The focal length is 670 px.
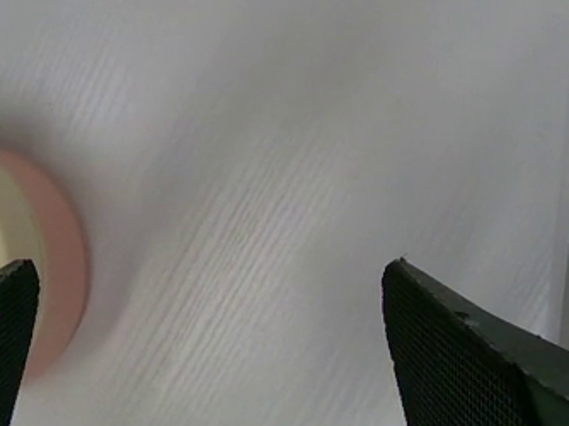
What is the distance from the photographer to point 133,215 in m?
0.285

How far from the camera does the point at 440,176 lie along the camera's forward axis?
0.257 m

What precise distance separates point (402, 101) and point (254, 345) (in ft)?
0.369

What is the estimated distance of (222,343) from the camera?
275mm

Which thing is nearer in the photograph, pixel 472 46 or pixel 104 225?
pixel 472 46

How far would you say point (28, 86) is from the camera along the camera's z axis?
29.7 centimetres

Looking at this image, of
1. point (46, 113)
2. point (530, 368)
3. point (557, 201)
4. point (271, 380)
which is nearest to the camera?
point (530, 368)

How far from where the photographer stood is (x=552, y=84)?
248mm

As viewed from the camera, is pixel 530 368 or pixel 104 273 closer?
pixel 530 368

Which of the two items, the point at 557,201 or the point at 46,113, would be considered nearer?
the point at 557,201

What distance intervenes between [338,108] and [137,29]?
3.77 inches

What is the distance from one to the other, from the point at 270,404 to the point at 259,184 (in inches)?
3.46

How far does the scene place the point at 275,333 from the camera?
0.270 m

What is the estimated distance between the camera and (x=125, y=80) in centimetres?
28.6

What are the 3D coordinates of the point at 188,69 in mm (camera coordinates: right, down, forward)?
(-41, -61, 279)

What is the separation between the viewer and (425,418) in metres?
0.124

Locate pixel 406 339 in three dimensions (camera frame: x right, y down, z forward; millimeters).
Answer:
(24, 25, 135)

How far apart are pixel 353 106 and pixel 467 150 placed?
46 millimetres

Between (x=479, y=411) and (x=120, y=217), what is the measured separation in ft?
0.699

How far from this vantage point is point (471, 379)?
0.337 feet

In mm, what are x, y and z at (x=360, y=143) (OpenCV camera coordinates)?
(29, -27, 263)

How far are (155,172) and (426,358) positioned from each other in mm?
183

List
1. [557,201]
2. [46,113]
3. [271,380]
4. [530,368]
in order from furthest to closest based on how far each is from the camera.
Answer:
[46,113] → [271,380] → [557,201] → [530,368]
